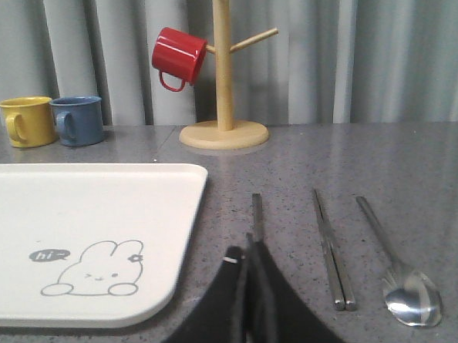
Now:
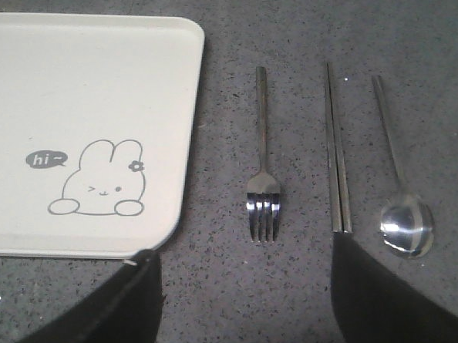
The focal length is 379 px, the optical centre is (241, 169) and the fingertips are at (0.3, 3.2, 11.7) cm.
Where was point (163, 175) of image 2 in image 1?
[161, 264]
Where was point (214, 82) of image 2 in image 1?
[215, 203]
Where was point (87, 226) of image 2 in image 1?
[77, 304]
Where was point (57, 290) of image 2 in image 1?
out of view
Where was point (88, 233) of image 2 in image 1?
[77, 310]
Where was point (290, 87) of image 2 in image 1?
[283, 205]
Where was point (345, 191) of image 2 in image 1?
[343, 271]
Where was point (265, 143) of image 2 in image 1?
[262, 239]
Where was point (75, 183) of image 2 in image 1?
[73, 272]
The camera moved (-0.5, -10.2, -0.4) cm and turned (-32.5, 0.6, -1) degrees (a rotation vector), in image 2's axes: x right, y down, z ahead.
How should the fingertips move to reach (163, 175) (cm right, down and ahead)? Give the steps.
Same point in image 1: (161, 264)
Lens distortion: small
Corrected for the turn = (161, 264) rotated by (32.5, -0.6, 1) degrees = (155, 41)
Shift in y = 41 - 175 = -134 px
Pixels from centre = 41 - 169 = -128 px
Depth = (focal length * move down - pixels from centre * move ahead) / shift = (379 * (-10.2) - (-128) * (-0.4)) / (-134) = (-3865.8 - 51.2) / (-134) = -3917 / (-134) = 29.2 cm
Right of the camera = (x - centre x) * depth / focal length = (163 - 241) * 29.2 / 379 = -6.0 cm
Down from the camera = (y - centre y) * depth / focal length = (175 - 169) * 29.2 / 379 = 0.5 cm
Offset = (right, down, depth) - fingertips = (-6.0, 0.5, 29.2) - (0.3, 3.2, 11.7) = (-6.3, -2.7, 17.5) cm
Would the fingertips close on that exact spot? no
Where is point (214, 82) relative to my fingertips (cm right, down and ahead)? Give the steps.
Same point in image 1: (215, 203)
Lens distortion: small
Corrected for the turn = (215, 203) rotated by (32.5, -0.6, 1) degrees = (209, -28)
Shift in y = -28 - 82 = -110 px
Pixels from centre = -28 - 169 = -197 px
Depth = (focal length * move down - pixels from centre * move ahead) / shift = (379 * (-10.2) - (-197) * (-0.4)) / (-110) = (-3865.8 - 78.8) / (-110) = -3944.6 / (-110) = 35.9 cm
Right of the camera = (x - centre x) * depth / focal length = (214 - 241) * 35.9 / 379 = -2.6 cm
Down from the camera = (y - centre y) * depth / focal length = (82 - 169) * 35.9 / 379 = -8.2 cm
Offset = (right, down, depth) - fingertips = (-2.6, -8.2, 35.9) - (0.3, 3.2, 11.7) = (-2.9, -11.4, 24.2) cm
Would the fingertips close on that exact spot? no
